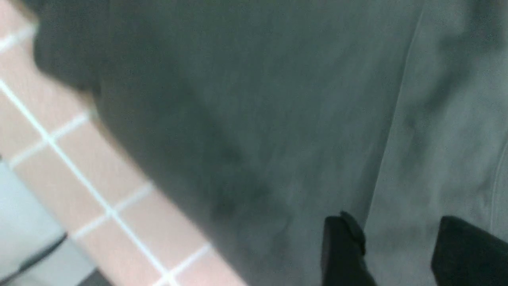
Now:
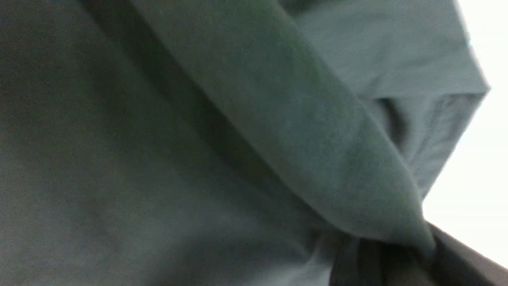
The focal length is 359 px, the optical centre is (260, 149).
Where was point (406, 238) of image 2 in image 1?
on the gripper
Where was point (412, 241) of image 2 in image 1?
on the gripper
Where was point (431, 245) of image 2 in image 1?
on the gripper
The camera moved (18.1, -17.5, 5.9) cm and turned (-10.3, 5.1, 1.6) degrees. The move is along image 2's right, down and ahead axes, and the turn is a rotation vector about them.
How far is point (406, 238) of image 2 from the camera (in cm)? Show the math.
In image 1: it moves with the camera, so can't triangulate
Estimated depth ≈ 9.3 cm
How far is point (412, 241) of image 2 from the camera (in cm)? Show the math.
In image 1: it moves with the camera, so can't triangulate
Estimated depth ≈ 9.6 cm
